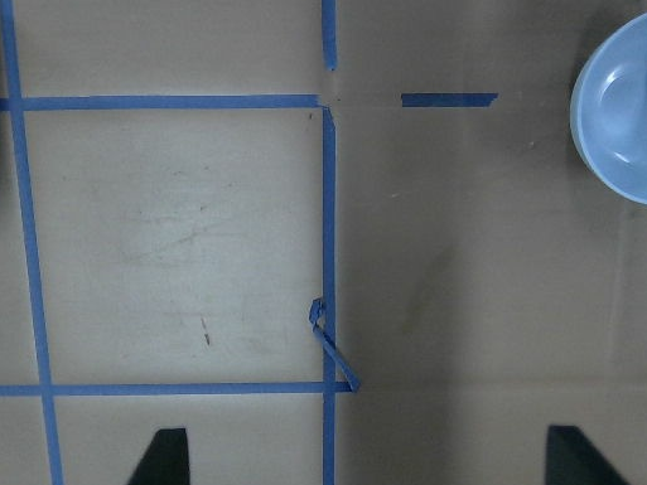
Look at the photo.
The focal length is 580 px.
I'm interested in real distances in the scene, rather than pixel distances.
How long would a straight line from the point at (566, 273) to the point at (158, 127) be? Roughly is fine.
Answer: 14 in.
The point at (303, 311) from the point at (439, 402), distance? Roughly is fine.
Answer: 6 in.
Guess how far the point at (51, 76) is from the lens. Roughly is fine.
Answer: 17 in.
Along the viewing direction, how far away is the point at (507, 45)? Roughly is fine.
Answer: 17 in.
